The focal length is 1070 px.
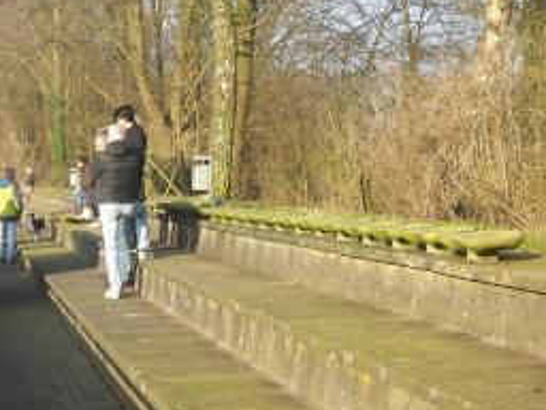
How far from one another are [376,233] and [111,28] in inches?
865

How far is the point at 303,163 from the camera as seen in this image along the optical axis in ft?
52.0

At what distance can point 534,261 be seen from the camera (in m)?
6.73

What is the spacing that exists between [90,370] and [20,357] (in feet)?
4.02

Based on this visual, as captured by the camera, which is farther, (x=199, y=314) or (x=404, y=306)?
(x=199, y=314)

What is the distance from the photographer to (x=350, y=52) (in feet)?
85.7

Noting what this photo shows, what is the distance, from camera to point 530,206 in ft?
33.1

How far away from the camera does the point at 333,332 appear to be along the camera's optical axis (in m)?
6.76

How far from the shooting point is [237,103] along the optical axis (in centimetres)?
1748

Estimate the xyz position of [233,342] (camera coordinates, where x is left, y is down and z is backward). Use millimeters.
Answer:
(321, 1116, -8630)

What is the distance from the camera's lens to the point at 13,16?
31.0 metres

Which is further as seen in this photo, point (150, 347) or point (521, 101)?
point (521, 101)

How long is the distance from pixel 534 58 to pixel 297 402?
677 centimetres

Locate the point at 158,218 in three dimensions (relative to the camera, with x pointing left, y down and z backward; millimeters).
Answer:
(1899, 229, -17654)

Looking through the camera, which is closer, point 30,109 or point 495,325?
point 495,325

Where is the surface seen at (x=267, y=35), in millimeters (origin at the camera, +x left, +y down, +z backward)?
(152, -4065, -25943)

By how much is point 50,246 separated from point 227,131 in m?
8.93

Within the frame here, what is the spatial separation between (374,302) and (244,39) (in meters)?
10.2

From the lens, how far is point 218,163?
17013mm

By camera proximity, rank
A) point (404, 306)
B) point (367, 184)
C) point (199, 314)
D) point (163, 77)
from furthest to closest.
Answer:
point (163, 77) → point (367, 184) → point (199, 314) → point (404, 306)

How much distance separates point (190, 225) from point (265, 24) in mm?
10388

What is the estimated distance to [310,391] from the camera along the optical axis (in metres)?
6.72

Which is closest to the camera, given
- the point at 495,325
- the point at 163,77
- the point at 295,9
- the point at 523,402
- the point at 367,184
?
the point at 523,402
